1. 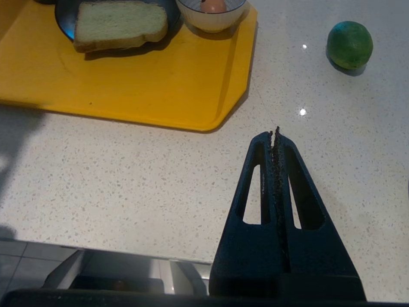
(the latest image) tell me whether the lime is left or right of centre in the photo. right
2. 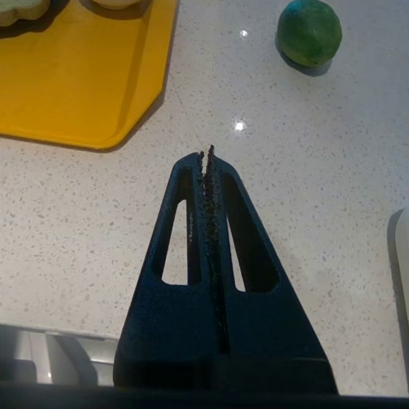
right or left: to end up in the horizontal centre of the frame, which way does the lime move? left
